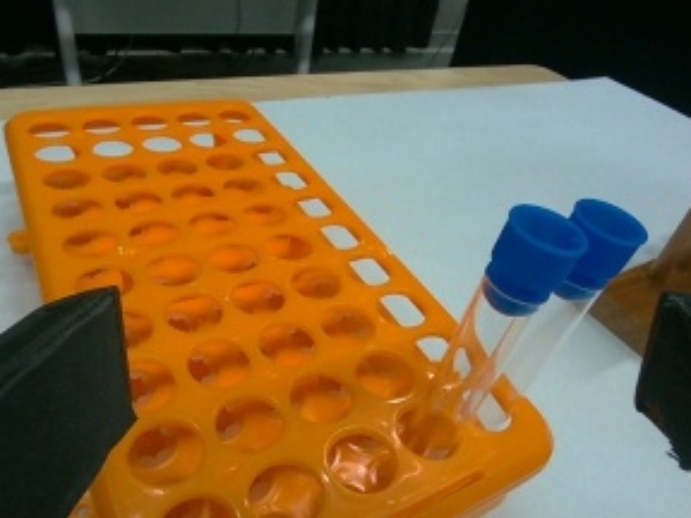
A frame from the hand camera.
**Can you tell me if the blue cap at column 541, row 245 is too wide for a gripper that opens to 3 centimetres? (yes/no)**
no

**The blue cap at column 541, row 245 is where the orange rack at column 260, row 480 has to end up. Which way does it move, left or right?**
right

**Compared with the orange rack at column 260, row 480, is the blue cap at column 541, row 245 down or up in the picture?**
up

